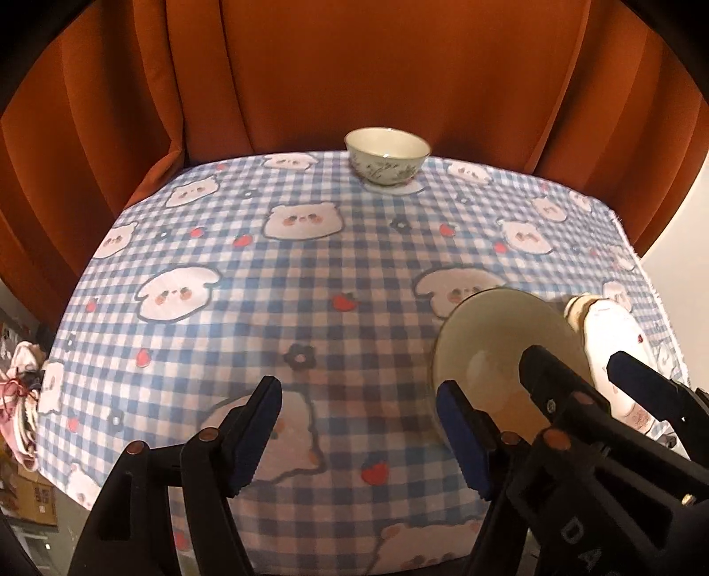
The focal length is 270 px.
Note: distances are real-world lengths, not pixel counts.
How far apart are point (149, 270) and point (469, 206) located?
46.8cm

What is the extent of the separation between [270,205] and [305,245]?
0.336 ft

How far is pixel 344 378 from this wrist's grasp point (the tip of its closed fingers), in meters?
0.097

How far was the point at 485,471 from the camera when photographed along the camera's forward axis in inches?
2.42

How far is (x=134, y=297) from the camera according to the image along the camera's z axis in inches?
9.87

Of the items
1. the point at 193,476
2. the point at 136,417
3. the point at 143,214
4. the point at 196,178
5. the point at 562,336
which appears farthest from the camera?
the point at 196,178

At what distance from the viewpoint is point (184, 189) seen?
37.5 cm

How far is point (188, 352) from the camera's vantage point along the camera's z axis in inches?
8.81

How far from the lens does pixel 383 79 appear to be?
1.067ft

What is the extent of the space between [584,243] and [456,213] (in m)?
0.295

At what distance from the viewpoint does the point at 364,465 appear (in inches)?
7.32

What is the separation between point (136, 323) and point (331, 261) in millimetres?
239

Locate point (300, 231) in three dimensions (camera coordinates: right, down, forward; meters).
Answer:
(-0.069, -0.094, 0.317)

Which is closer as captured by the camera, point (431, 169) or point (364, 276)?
point (364, 276)

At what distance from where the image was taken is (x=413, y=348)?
0.244 metres

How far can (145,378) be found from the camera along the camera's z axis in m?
0.203

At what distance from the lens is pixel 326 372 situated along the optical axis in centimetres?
22.6

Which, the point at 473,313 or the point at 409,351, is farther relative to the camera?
the point at 409,351

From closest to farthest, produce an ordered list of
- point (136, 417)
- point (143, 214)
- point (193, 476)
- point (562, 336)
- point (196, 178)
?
1. point (193, 476)
2. point (562, 336)
3. point (136, 417)
4. point (143, 214)
5. point (196, 178)

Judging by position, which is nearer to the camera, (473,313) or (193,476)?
(193,476)

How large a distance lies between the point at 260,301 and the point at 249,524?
8.15 inches

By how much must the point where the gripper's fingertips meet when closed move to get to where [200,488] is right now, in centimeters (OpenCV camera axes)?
(-3.9, 1.0, -8.1)

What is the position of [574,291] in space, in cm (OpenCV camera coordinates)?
(31.5, -2.7, 30.4)

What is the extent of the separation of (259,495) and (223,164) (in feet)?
1.690

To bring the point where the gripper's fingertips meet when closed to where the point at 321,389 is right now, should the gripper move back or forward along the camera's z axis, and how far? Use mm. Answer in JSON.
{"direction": "forward", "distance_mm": 87}

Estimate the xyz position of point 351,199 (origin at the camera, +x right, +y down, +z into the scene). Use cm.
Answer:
(-0.8, -15.5, 36.2)

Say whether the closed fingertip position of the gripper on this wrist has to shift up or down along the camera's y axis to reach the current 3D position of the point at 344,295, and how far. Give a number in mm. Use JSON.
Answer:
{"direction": "up", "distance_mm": 49}
